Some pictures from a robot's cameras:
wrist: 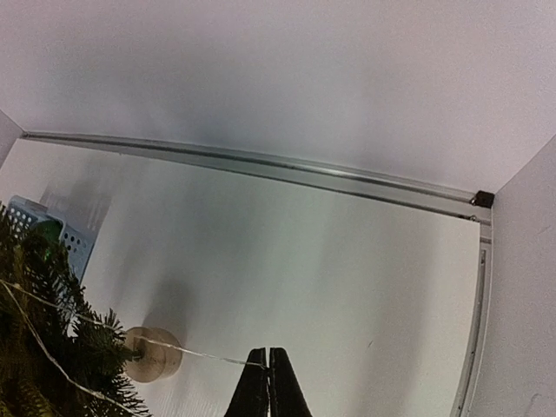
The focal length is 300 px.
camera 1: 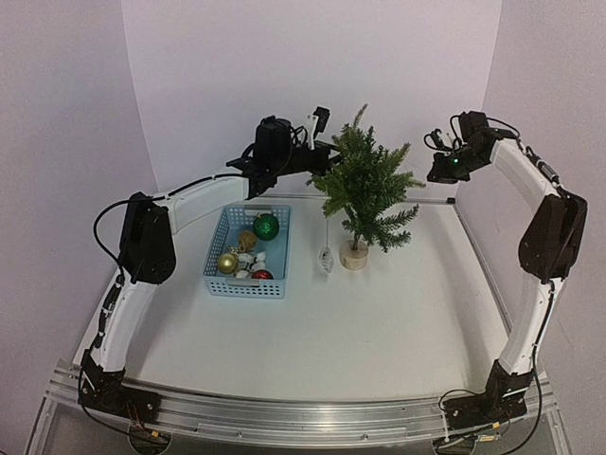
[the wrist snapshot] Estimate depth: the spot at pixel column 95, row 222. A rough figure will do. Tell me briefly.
Roughly 0.47 metres from the viewpoint.

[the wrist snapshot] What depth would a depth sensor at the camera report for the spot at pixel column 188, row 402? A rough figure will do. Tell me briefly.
It's 0.33 metres away.

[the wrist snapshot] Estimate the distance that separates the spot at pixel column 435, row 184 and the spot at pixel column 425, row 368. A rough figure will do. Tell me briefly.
That's roughly 0.27 metres.

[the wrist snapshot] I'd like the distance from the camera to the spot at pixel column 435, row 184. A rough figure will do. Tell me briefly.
Estimated at 0.42 metres.

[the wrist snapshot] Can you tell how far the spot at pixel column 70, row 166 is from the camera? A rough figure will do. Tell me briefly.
Its depth is about 0.53 metres.

